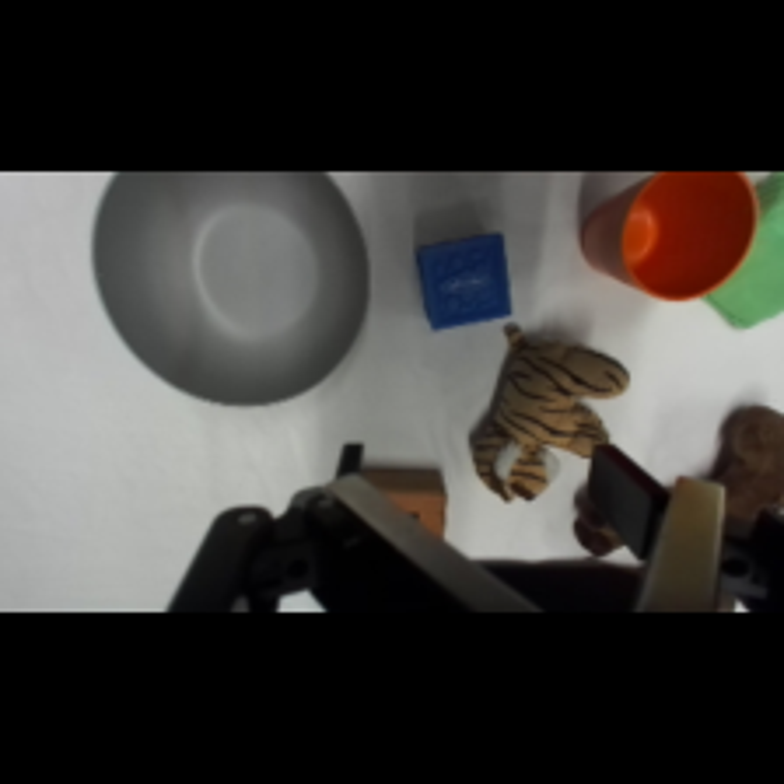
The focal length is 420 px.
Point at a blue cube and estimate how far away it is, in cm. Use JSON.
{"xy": [467, 281], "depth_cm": 28.9}
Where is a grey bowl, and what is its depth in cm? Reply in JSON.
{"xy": [232, 288], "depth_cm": 33.5}
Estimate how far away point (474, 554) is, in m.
0.421
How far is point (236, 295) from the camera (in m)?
0.337
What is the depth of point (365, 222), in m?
0.324
